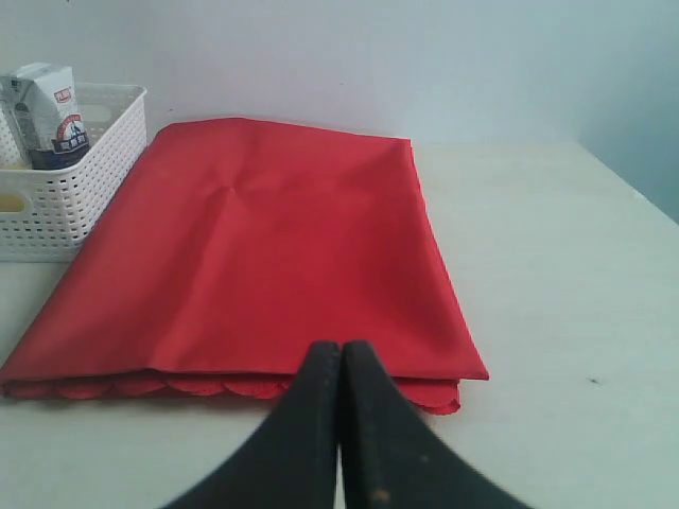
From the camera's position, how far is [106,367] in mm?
312

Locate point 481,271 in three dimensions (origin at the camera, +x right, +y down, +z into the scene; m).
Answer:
(0.125, 0.033, 0.457)

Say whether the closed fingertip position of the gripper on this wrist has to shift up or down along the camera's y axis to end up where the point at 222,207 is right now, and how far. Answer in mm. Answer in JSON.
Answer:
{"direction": "up", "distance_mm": 59}

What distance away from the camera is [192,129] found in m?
0.60

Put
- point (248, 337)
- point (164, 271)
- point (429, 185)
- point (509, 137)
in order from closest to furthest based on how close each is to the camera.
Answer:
point (248, 337) → point (164, 271) → point (429, 185) → point (509, 137)

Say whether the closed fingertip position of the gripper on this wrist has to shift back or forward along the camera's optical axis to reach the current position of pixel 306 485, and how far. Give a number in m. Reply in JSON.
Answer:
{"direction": "back", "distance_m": 0.055}

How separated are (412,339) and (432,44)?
40.3 centimetres

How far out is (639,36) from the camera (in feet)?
2.06

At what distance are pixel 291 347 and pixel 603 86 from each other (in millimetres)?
549

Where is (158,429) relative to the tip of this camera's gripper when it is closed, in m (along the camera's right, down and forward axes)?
(-0.104, 0.079, 0.182)

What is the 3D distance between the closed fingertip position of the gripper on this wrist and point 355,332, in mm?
240

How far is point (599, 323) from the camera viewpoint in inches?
15.94

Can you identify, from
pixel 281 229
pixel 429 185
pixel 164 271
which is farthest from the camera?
pixel 429 185

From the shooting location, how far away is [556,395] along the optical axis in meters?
0.34

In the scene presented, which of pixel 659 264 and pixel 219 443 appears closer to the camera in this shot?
pixel 219 443

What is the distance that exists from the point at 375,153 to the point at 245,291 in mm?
282

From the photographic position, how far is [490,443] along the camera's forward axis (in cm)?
30.9

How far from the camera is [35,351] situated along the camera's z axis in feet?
1.07

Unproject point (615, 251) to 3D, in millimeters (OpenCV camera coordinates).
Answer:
(260, 17, 494)

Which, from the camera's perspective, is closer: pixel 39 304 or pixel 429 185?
pixel 39 304

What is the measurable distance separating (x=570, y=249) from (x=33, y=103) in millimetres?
494

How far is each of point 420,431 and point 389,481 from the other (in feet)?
0.05

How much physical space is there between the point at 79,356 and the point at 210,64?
39.9cm

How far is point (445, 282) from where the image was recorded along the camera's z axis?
39.8 centimetres

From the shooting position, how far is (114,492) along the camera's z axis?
0.886ft

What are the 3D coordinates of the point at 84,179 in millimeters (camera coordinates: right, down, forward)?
(-202, -43, 420)

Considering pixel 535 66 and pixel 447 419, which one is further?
pixel 535 66
